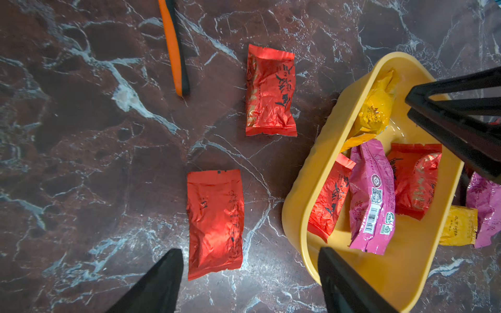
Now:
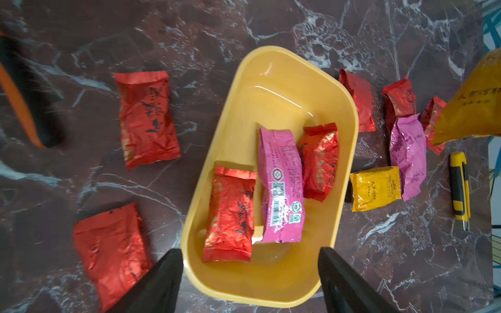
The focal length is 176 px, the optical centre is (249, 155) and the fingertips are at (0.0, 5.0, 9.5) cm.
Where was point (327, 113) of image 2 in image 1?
[419, 134]
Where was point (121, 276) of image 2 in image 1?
[224, 237]
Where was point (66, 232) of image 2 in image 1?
[173, 179]
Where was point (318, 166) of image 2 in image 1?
[418, 183]
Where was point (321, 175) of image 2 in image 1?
[422, 193]
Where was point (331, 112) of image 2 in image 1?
[425, 134]
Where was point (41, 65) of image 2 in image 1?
[189, 22]
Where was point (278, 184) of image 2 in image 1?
[376, 190]
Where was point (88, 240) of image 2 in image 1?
[198, 192]
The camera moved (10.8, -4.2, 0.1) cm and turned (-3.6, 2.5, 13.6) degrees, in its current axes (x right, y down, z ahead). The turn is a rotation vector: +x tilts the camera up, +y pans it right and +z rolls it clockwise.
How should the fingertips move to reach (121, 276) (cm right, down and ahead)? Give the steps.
Match in image 1: (224, 237)
Lens distortion: small
With the camera's turn undone = (224, 237) rotated by (3.6, -2.5, -13.6) degrees = (235, 229)
Disparity in x = 235 - 121 = 114 px
Pixels from centre = 235 - 249 = -14 px
Depth = (focal length · move right - pixels from centre · move ahead) / disparity = (176 · 10.8 - (-14) · 0.1) / 114 = (1900.8 - (-1.4)) / 114 = 1902.2 / 114 = 16.7 cm
Right of the camera ≈ -12.2 cm
Down from the camera ≈ 10.8 cm
From the fingertips = (right, down, depth) - fingertips = (-12.2, 10.8, 16.7) - (0.0, 5.0, 9.5) = (-12.2, 5.8, 7.2) cm
Between the fingers? no
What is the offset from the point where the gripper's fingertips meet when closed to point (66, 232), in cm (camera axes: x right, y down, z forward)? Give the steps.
Match in image 1: (173, 179)
Lens distortion: small
With the camera's turn undone = (173, 179) rotated by (3.6, -2.5, -13.6) degrees = (171, 186)
Disparity in x = 171 - 66 = 105 px
Pixels from centre = 171 - 249 = -78 px
Depth = (focal length · move right - pixels from centre · move ahead) / disparity = (176 · 10.8 - (-78) · 0.1) / 105 = (1900.8 - (-7.8)) / 105 = 1908.6 / 105 = 18.2 cm
Right of the camera ≈ -19.1 cm
Down from the camera ≈ 7.4 cm
From the fingertips = (right, down, depth) - fingertips = (-19.1, 7.4, 18.2) - (0.0, 5.0, 9.5) = (-19.1, 2.4, 8.7) cm
Between the fingers? no
